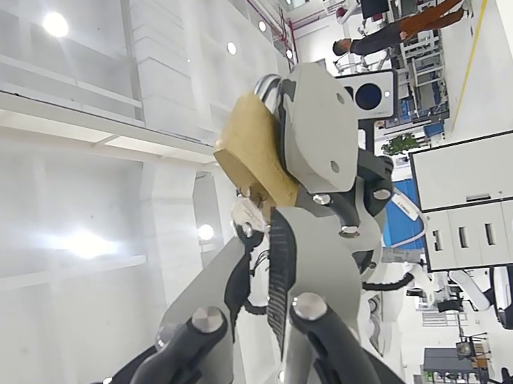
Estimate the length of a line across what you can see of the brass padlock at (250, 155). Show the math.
Actual span ~ 2.5 cm
Edges: (221, 167), (277, 146)
Span in the image = sqrt((277 - 221)**2 + (167 - 146)**2) = 60 px
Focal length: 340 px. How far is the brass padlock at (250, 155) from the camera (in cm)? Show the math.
Distance from the camera = focal length * actual span / span in the image = 340 * 2.5 / 60 = 14.2 cm
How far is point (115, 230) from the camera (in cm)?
398.0
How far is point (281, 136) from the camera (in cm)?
13.5
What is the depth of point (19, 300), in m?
3.33
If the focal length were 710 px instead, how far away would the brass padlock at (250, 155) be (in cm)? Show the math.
Distance from the camera = focal length * actual span / span in the image = 710 * 2.5 / 60 = 29.6 cm
